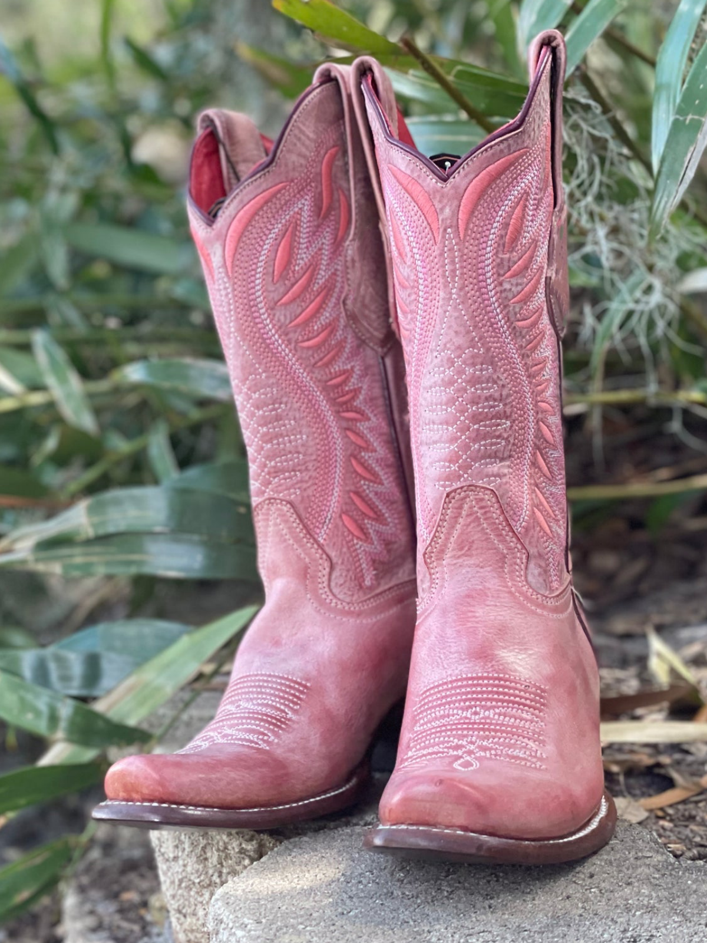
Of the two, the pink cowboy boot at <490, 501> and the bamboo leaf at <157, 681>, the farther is the bamboo leaf.
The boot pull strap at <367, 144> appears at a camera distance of 68.6cm.
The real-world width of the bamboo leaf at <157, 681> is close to 2.2cm.
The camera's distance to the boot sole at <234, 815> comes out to 63.0cm.
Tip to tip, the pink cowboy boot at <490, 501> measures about 35.8cm.
